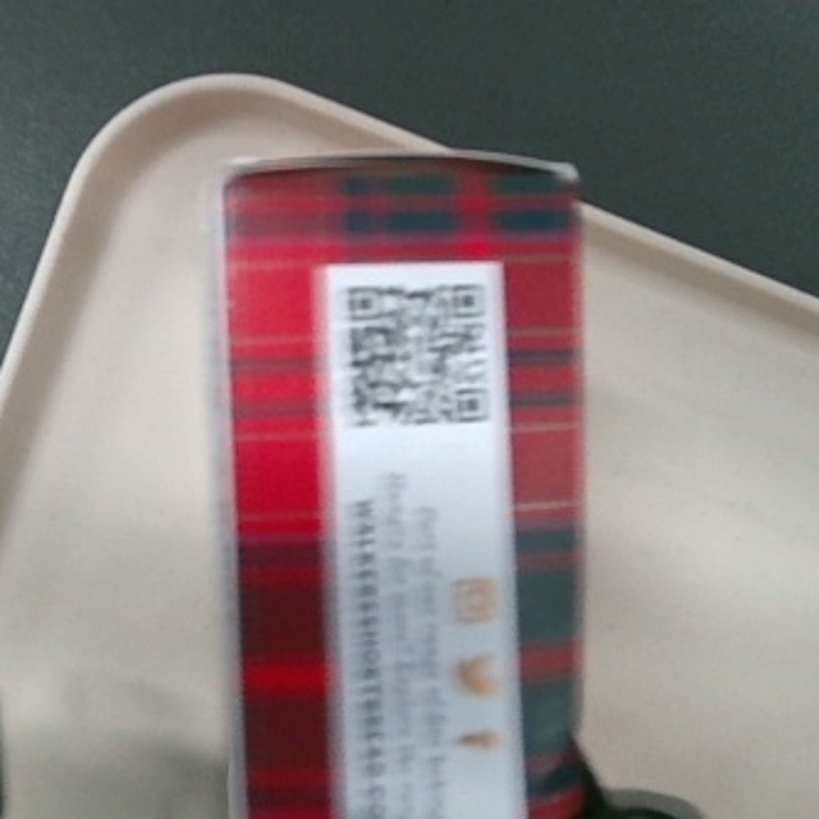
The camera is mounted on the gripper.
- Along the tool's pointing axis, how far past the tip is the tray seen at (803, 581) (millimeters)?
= 55
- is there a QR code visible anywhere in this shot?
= Yes, there's a QR code in view.
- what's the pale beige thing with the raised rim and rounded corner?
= a tray
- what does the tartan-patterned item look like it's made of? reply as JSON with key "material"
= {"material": "cardboard"}
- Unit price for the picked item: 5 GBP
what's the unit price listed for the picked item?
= The unit price is 5 GBP.
